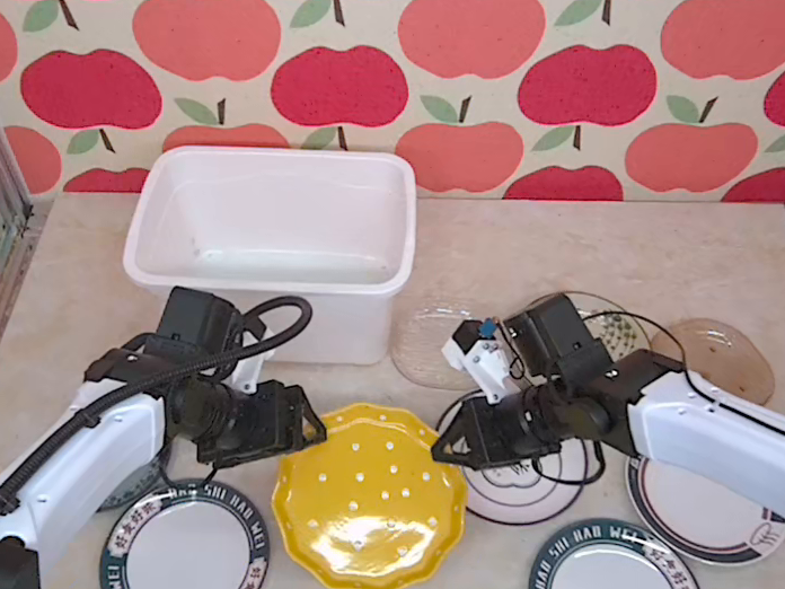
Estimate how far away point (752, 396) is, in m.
1.019
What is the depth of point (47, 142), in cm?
118.8
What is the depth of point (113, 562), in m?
0.881
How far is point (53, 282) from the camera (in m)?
1.160
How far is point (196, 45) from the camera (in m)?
1.071
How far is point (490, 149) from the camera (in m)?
1.200
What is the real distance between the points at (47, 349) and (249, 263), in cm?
28.9
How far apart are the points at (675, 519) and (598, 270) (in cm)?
37.4
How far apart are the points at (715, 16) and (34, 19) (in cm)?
85.9
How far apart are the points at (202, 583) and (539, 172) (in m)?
0.740
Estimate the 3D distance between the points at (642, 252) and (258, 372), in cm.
64.0
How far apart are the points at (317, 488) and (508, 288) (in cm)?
43.7
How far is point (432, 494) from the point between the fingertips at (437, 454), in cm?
4.4
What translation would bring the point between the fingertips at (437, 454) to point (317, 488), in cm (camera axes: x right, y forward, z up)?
-12.4, -2.7, -2.9
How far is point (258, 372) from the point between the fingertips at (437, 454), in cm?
21.1
